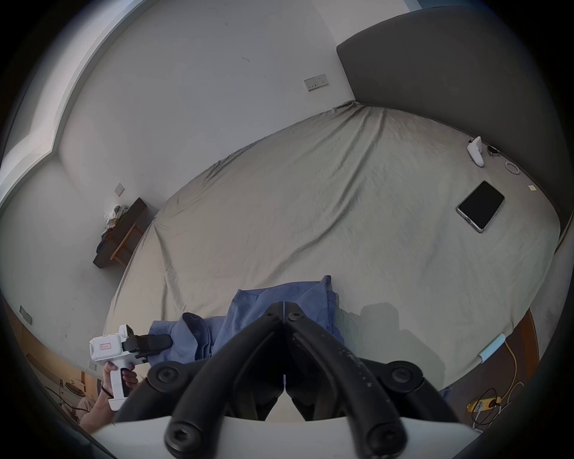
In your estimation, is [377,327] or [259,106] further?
[259,106]

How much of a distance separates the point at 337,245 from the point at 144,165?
71.35 inches

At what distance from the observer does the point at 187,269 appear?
44.8 centimetres

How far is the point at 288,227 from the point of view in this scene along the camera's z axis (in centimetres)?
38.6

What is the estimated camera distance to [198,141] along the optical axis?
1.153m

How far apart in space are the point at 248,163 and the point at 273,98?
637 mm

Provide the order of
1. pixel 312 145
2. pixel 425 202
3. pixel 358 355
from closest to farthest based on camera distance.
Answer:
pixel 358 355 → pixel 425 202 → pixel 312 145

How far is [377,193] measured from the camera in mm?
336

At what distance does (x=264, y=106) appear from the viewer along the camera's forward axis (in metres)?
1.050

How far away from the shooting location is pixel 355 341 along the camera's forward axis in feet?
0.601

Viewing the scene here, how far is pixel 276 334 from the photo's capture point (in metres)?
0.076

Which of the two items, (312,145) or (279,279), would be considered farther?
(312,145)

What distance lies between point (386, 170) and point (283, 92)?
1.096 metres

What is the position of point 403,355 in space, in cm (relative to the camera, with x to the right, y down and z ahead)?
(14.6, 15.8, 14.0)

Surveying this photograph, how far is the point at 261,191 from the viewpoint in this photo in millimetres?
565

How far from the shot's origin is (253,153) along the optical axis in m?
0.978

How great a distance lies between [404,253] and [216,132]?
4.682 feet

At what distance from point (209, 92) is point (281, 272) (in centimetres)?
137.9

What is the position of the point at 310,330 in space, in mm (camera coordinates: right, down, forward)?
(11, 48, 72)

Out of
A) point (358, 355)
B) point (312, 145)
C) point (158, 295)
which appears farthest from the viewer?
point (312, 145)

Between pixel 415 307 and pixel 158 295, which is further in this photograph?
pixel 158 295

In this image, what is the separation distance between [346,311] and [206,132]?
146.8 centimetres

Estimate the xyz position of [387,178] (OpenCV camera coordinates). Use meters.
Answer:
(0.242, -0.124, 0.353)
